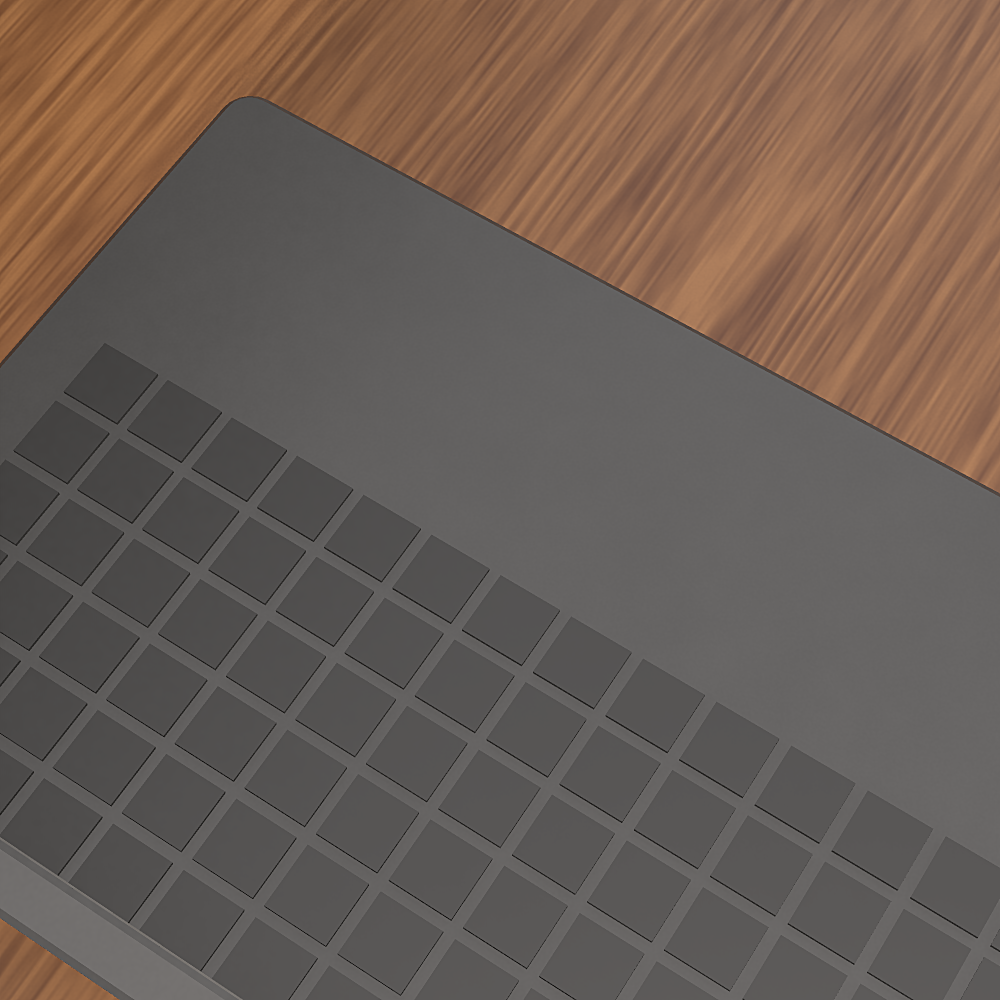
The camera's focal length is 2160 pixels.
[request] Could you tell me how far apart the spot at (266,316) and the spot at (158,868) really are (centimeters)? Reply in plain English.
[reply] A string stretched from the spot at (266,316) to the spot at (158,868) would measure 14.0cm.
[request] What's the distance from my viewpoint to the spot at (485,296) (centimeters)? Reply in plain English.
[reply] The spot at (485,296) appears at a camera distance of 52.8cm.
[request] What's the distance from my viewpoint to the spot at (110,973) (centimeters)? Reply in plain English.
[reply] From where the picture was taken, the spot at (110,973) is about 26.8cm away.
